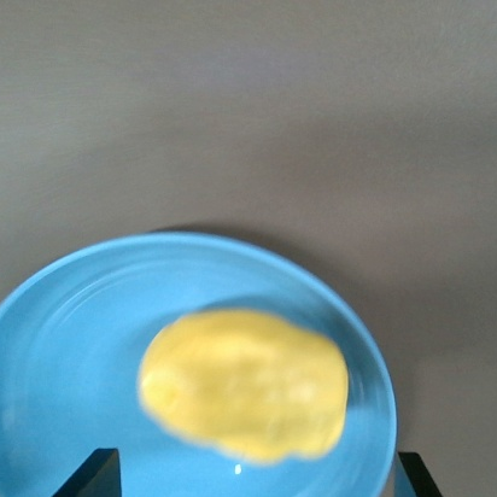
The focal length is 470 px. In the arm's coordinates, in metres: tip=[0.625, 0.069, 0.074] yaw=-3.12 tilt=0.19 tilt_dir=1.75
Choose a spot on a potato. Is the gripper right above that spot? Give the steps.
Potato: at (244, 384)
Going straight down, the gripper lands at: (262, 423)
Offset right in the picture ≈ -0.008 m
Offset up in the picture ≈ 0.016 m
Picture right, in the arm's axes = (cos(yaw), sin(yaw)) = (cos(-3.12), sin(-3.12)) = (-1.000, -0.022)
Picture up, in the arm's axes = (-sin(yaw), cos(yaw)) = (0.022, -1.000)
Move = offset right × picture right + offset up × picture up = -0.008 × (-1.000, -0.022) + 0.016 × (0.022, -1.000) = (0.008, -0.016) m
Target = tip + move = (0.625, 0.069) + (0.008, -0.016) = (0.633, 0.053) m
Distance to move = √(0.008² + (-0.016)²) = 0.018 m
Lined up (within 0.02 m)? 0.018 < 0.02, so yes
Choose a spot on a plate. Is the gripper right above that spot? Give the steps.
Plate: at (35, 374)
Going straight down, the gripper lands at: (262, 423)
Offset right in the picture ≈ -0.109 m
Offset up in the picture ≈ 0.003 m
Picture right, in the arm's axes = (cos(yaw), sin(yaw)) = (cos(-3.12), sin(-3.12)) = (-1.000, -0.022)
Picture up, in the arm's axes = (-sin(yaw), cos(yaw)) = (0.022, -1.000)
Move = offset right × picture right + offset up × picture up = -0.109 × (-1.000, -0.022) + 0.003 × (0.022, -1.000) = (0.109, -0.001) m
Target = tip + move = (0.625, 0.069) + (0.109, -0.001) = (0.734, 0.068) m
Distance to move = √(0.109² + (-0.001)²) = 0.109 m
Lined up (within 0.02 m)? 0.109 ≥ 0.02, so no
